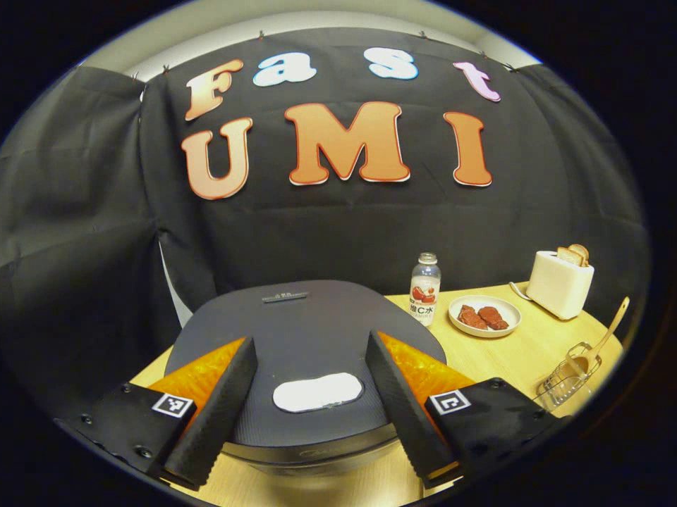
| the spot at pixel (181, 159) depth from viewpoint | 65 centimeters |
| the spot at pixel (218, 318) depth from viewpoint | 20 centimeters |
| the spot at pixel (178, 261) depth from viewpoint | 79 centimeters |
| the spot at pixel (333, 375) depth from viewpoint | 13 centimeters |
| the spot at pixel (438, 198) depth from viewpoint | 64 centimeters |
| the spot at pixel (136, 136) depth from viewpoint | 55 centimeters |
